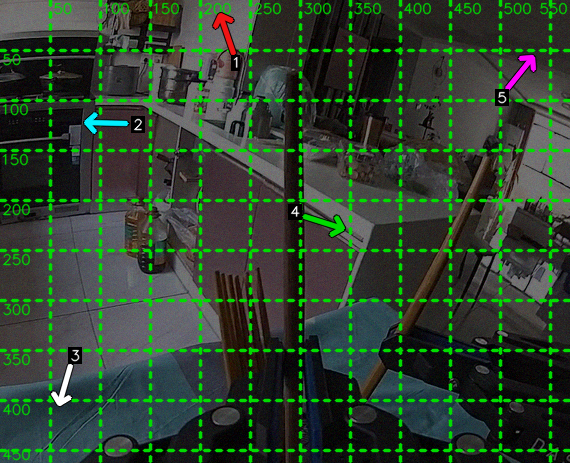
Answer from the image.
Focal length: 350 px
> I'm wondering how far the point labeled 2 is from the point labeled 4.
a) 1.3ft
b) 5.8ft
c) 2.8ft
b) 5.8ft
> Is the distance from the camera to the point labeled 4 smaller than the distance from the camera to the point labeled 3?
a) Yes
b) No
b) No
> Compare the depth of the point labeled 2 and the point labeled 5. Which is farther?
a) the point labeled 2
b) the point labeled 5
b) the point labeled 5
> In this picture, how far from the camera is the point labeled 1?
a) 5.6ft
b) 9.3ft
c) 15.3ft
a) 5.6ft
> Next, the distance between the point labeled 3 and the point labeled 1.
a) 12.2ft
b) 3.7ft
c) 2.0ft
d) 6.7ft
d) 6.7ft
